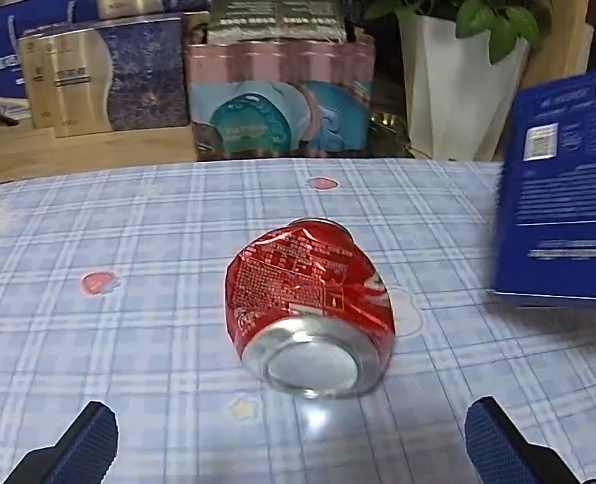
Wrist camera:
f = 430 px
Estimate depth: the crushed red soda can at [309, 309]. Answer in cm.
19.6 cm.
From where this photo was taken, how far away is the checked tablecloth at [79, 344], in cm?
23.9 cm.
Can you estimate how far the crushed red soda can at [309, 309] is from the checked tablecloth at [79, 344], in cm?
15.0 cm.
Is the spot at pixel [389, 75] set back farther from the camera than the spot at pixel [300, 4]? (Y/N)
Y.
nearer the camera? the spot at pixel [576, 87] or the spot at pixel [146, 91]
The spot at pixel [576, 87].
How far away from the viewer does the spot at pixel [278, 287] sit, in cm?
21.3 cm.
